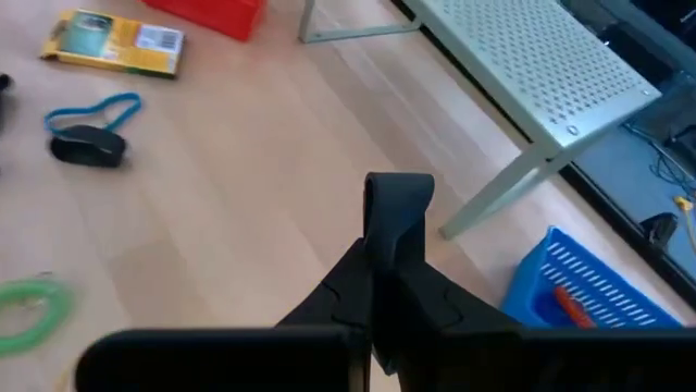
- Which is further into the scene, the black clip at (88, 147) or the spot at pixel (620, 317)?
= spot at pixel (620, 317)
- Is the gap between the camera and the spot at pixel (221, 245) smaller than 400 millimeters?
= Yes.
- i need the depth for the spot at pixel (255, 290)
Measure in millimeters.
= 271
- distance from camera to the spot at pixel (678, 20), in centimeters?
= 217.0
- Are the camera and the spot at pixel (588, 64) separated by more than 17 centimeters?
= Yes.
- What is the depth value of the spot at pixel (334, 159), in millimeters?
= 369
